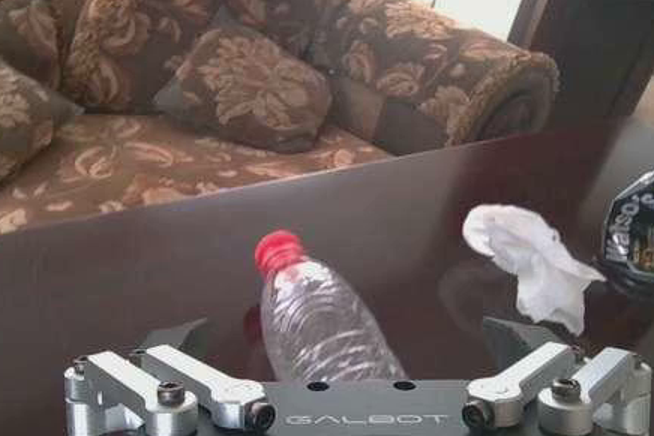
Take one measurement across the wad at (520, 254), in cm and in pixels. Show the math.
Physical size: about 11.2 cm
Edge pixels: (473, 209), (584, 316)
Size in pixels = sqrt((584 - 473)^2 + (316 - 209)^2) = 154 px
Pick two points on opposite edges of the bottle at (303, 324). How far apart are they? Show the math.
Physical size: about 5.9 cm
Edge pixels: (265, 347), (357, 294)
Size in pixels = sqrt((357 - 265)^2 + (347 - 294)^2) = 106 px
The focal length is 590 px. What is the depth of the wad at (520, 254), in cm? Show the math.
Depth = focal length * physical size / size in pixels = 590 * 11.2 / 154 = 42.9 cm
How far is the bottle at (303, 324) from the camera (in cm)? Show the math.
Depth = focal length * physical size / size in pixels = 590 * 5.9 / 106 = 32.8 cm
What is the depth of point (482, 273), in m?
0.47
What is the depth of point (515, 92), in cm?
136.2
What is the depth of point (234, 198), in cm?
49.5
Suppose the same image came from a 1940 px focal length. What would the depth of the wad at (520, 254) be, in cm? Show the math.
Depth = focal length * physical size / size in pixels = 1940 * 11.2 / 154 = 141.1 cm
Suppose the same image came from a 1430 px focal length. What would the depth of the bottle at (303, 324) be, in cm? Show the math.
Depth = focal length * physical size / size in pixels = 1430 * 5.9 / 106 = 79.6 cm
